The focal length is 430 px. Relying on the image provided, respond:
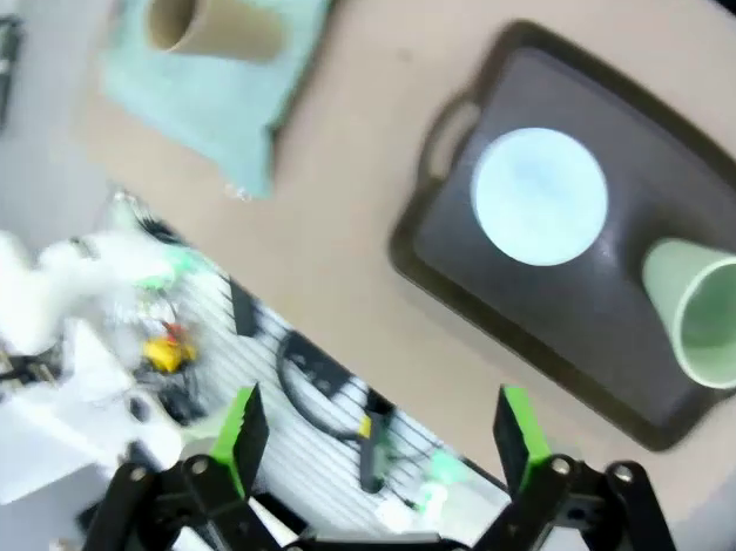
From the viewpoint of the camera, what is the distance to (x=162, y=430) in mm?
893

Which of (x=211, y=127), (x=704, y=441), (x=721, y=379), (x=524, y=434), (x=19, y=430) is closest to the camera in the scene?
(x=524, y=434)

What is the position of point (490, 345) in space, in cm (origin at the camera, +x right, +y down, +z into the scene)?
(13.2, 7.5, 44.3)

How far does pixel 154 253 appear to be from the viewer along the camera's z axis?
777mm

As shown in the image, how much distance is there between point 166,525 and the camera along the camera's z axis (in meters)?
0.088

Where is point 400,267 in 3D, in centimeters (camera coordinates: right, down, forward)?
(3.4, -0.8, 43.7)

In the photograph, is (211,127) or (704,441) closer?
(704,441)

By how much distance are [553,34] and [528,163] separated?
129mm

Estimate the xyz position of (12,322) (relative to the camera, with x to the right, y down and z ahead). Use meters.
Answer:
(-0.544, 0.068, 0.485)

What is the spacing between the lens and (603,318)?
14.97 inches

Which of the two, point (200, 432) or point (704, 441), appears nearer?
point (704, 441)

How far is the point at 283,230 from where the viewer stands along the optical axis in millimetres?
518

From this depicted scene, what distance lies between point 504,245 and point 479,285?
0.081m

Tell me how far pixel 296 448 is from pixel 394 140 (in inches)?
25.02

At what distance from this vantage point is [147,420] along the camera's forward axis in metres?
0.907

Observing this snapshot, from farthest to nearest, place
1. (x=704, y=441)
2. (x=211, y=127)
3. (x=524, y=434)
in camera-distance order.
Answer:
(x=211, y=127)
(x=704, y=441)
(x=524, y=434)

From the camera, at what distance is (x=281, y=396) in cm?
78.2

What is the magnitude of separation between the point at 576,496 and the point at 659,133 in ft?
1.242

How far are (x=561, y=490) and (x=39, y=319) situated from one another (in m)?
0.701

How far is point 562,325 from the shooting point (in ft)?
1.314

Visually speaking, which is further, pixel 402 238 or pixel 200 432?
pixel 200 432

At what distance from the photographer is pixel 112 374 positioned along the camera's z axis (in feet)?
3.038

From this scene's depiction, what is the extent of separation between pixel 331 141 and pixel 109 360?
33.70 inches
